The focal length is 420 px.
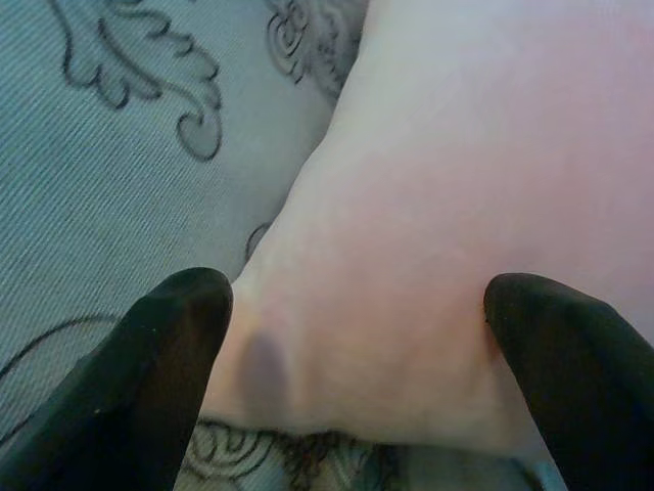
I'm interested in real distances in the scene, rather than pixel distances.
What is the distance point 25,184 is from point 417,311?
113mm

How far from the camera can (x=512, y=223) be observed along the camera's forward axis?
115 millimetres

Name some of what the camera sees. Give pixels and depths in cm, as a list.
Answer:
- pillow (460,205): 11.7 cm

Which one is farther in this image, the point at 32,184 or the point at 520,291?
the point at 32,184

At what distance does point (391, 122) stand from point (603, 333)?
0.302 feet

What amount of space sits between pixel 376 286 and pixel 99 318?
3.30 inches

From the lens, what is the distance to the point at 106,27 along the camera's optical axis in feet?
0.459

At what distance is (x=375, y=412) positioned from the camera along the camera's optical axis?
127 millimetres

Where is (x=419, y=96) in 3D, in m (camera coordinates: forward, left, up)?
(0.137, -0.029, 0.048)

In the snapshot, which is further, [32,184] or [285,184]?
[285,184]

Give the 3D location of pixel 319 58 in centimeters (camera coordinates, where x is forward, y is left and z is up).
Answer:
(24.9, 0.6, 11.0)

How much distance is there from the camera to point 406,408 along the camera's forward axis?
12.3 centimetres

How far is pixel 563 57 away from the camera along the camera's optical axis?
123 mm

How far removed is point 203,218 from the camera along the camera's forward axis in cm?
16.2

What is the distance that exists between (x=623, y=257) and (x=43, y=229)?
16.1cm

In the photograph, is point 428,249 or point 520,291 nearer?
point 520,291

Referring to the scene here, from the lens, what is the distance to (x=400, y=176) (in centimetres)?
12.4

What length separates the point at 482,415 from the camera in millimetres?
116
